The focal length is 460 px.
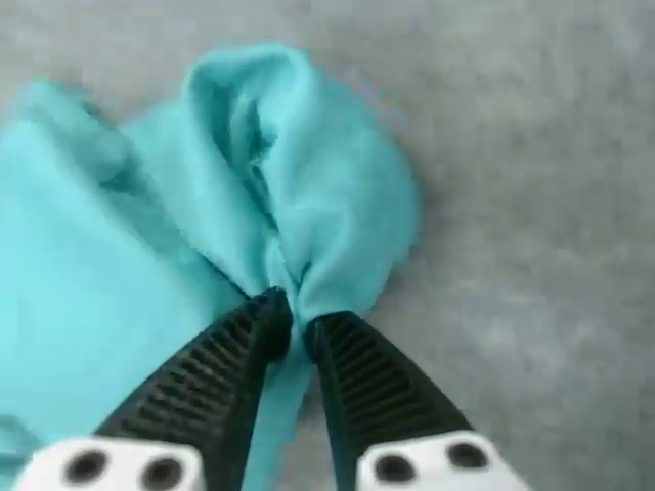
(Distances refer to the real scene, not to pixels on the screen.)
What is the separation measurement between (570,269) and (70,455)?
14.7 cm

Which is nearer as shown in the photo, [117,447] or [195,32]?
[117,447]

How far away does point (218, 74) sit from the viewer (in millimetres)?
144

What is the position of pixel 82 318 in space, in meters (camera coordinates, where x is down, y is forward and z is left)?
(0.028, 0.167, 0.086)

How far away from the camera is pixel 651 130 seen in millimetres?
143

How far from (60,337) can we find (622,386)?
0.651ft

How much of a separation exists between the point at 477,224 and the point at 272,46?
86mm

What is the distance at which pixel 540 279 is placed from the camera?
15.5cm

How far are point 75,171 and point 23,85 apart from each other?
44 millimetres

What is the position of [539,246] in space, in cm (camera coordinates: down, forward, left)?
(0.2, 15.4, -7.2)

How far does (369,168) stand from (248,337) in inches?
2.32

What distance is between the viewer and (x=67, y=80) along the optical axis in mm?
168

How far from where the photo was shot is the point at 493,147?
151 mm

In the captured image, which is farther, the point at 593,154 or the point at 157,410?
the point at 593,154

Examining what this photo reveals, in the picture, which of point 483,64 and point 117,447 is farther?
point 483,64

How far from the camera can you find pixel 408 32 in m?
0.150

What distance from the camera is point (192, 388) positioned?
92 millimetres

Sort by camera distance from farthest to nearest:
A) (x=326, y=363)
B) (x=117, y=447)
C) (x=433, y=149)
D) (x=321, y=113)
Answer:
(x=433, y=149)
(x=321, y=113)
(x=326, y=363)
(x=117, y=447)

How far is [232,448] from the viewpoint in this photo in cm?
8.7

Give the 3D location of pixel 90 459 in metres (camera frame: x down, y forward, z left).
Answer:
(0.034, 0.073, 0.036)

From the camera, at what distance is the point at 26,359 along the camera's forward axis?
0.178 metres

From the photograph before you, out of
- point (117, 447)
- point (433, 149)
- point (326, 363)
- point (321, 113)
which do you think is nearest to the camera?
point (117, 447)

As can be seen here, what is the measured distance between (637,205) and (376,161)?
3.36 inches
